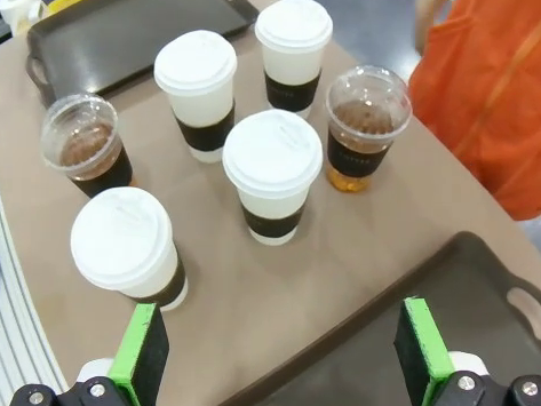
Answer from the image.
> Where along the depth axis is the spot at (453, 273), counting from the camera? Give it in cm. Number only.
47.5
> Tell me if the spot at (472, 339) is nearer to the camera than 30 centimetres. True or false?
false
> In the actual world, the spot at (422, 220) is how far from the spot at (134, 98)? Give it in cm. Number only.
45.9
> Could you figure out which of the spot at (134, 98) and the spot at (191, 332) is farther away?
spot at (134, 98)
> Is the spot at (142, 284) nearer the camera than the spot at (422, 220), or is it the reverse?
spot at (142, 284)
